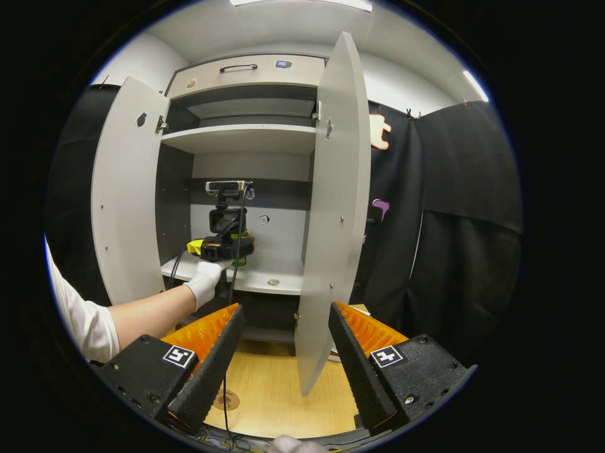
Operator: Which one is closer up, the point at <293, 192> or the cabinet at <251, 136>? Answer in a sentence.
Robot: Between the point at <293, 192> and the cabinet at <251, 136>, the one more in the foreground is the cabinet at <251, 136>.
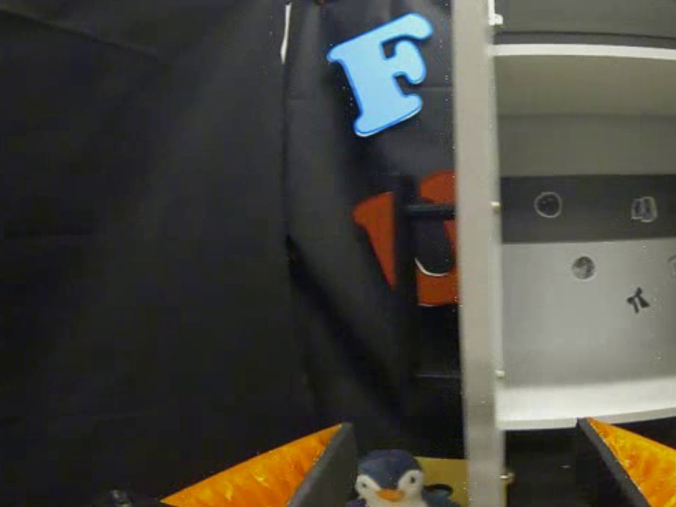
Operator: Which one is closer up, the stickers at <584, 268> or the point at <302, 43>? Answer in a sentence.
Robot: Between the stickers at <584, 268> and the point at <302, 43>, the one more in the foreground is the stickers at <584, 268>.
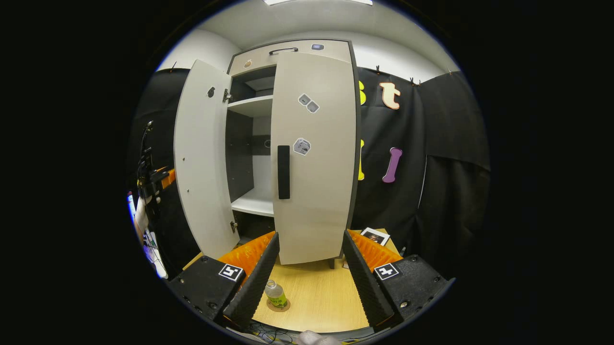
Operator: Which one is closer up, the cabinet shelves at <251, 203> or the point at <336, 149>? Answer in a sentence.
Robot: Between the cabinet shelves at <251, 203> and the point at <336, 149>, the one more in the foreground is the point at <336, 149>.
